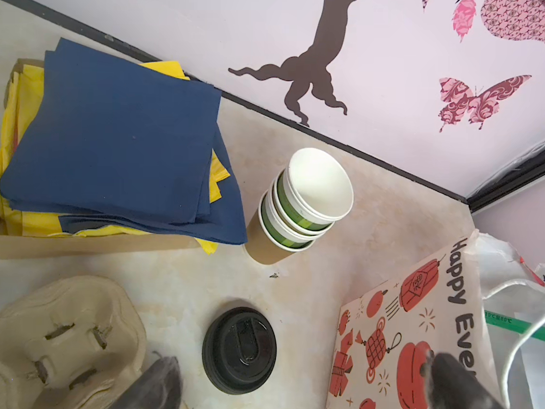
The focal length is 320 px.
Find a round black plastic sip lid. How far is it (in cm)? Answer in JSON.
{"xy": [241, 346], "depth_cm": 37.5}
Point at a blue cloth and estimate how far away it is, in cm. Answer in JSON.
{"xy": [116, 144], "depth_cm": 39.2}
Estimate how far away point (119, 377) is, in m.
0.278
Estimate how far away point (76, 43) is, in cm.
39.5
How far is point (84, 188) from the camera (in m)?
0.352
